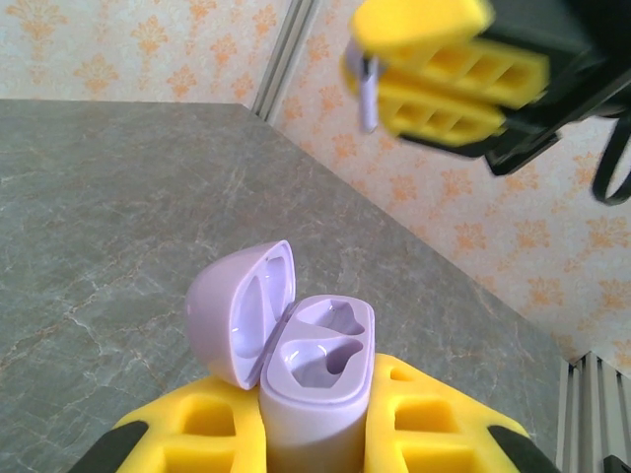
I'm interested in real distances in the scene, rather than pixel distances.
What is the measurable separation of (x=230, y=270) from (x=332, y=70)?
2.374ft

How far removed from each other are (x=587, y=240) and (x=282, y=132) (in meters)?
0.578

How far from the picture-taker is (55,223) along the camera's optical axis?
1.129 ft

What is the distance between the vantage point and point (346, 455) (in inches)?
2.64

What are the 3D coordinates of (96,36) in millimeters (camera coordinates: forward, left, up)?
(495, 277, 259)

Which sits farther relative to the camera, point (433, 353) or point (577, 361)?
point (577, 361)

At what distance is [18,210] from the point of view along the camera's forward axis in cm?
33.7

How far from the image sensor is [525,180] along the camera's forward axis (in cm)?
58.9

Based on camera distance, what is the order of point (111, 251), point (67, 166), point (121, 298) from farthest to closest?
point (67, 166)
point (111, 251)
point (121, 298)

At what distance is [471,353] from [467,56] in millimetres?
418

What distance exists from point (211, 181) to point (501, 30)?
0.438m

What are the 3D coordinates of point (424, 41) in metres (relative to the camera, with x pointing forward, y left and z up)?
(0.116, -0.034, 0.059)

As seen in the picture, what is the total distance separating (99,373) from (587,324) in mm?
658

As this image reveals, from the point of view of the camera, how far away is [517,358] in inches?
19.49

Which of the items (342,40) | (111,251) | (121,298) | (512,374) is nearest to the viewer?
(121,298)

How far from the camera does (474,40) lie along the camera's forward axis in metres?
0.114

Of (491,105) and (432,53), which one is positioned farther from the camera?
(491,105)

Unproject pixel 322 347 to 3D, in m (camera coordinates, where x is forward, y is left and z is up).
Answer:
(0.081, -0.003, -0.023)

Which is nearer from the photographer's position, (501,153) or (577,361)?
(501,153)

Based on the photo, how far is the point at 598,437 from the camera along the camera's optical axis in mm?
443

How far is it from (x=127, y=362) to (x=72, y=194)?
198 millimetres

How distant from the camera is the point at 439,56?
4.93 inches

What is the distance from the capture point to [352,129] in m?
0.730
